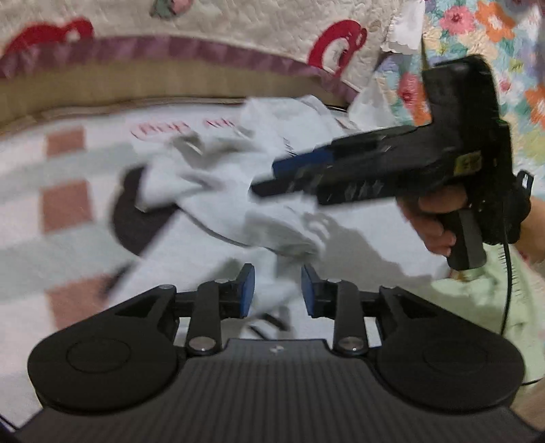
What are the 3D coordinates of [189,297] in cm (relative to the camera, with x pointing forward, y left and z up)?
(9.2, 3.3, -3.1)

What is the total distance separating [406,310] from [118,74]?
0.48 metres

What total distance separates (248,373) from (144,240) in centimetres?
21.8

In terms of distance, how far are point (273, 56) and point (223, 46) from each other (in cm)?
12.4

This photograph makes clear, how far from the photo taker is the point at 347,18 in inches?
17.43

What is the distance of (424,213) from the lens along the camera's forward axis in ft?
0.53

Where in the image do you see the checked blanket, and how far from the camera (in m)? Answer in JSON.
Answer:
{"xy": [64, 201], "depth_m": 0.206}

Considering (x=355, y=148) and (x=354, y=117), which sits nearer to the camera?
(x=355, y=148)

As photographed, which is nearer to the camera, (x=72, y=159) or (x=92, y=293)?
(x=92, y=293)

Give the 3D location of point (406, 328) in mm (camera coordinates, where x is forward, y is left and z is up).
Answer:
(63, -39, -33)

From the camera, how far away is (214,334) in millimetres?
66

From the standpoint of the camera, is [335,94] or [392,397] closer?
[392,397]

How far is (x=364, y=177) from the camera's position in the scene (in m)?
0.13

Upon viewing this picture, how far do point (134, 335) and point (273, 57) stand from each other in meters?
0.56

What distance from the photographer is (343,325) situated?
0.07 meters

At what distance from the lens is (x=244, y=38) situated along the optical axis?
15.57 inches

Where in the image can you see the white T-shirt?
(238,204)

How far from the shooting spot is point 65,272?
0.17m

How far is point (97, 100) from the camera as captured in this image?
329 millimetres
